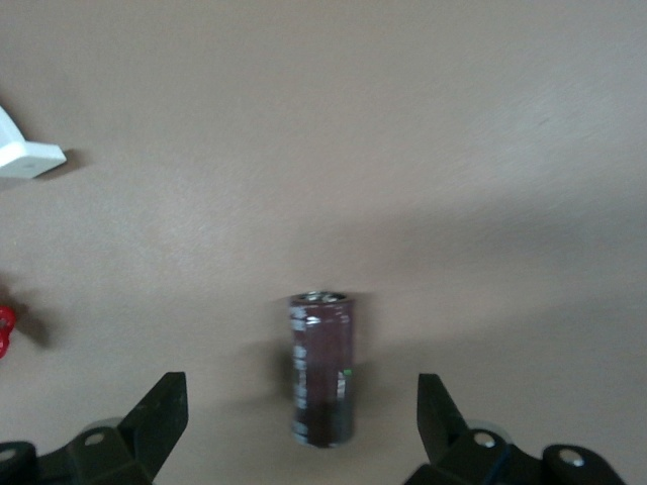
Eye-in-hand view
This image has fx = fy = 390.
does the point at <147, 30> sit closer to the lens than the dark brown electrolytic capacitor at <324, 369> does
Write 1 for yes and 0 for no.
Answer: 0
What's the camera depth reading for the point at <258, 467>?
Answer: About 19.4 cm.
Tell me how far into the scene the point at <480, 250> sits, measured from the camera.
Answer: About 18.2 cm.
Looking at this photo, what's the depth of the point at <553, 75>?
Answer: About 17.7 cm.
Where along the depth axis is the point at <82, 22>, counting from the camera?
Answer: About 18.9 cm.
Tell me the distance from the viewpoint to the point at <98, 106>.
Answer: About 19.0 cm.
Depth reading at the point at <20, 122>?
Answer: About 19.3 cm.
